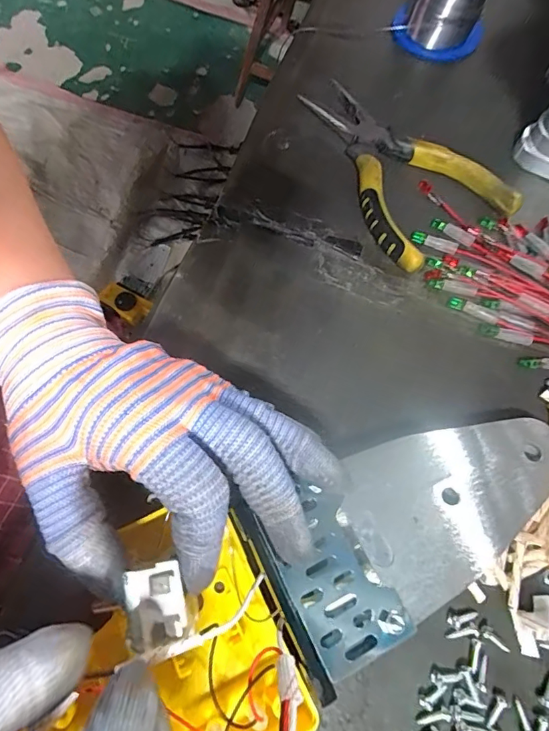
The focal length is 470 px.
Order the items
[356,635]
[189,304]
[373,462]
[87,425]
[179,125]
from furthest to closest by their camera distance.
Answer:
[179,125]
[189,304]
[373,462]
[356,635]
[87,425]

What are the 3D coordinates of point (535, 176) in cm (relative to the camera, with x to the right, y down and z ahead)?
(17.3, -12.9, 33.0)

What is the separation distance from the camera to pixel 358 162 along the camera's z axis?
0.303 metres

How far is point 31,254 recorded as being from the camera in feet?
0.704

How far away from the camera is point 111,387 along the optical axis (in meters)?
0.179

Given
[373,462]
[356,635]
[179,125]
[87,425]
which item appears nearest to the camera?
[87,425]

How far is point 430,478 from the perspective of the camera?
23.4cm

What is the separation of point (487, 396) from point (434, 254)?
9.0 centimetres

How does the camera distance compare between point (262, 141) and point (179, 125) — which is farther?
point (179, 125)

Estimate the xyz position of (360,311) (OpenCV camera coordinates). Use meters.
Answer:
(0.048, -0.033, 0.279)

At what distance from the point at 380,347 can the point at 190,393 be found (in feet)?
0.420

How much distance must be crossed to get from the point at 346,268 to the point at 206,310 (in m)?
0.087

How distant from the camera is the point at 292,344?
0.266 metres

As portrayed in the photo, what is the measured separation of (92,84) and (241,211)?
1.406 m

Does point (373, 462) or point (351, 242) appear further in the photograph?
point (351, 242)

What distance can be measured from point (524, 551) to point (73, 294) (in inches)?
9.62

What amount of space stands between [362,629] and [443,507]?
6.6 centimetres

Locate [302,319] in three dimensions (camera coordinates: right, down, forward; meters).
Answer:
(0.014, -0.028, 0.271)

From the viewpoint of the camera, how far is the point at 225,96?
136.6cm

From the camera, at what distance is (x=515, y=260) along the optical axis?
0.955 feet

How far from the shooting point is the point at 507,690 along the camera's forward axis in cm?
22.7

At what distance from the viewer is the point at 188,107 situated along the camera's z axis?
1317 mm
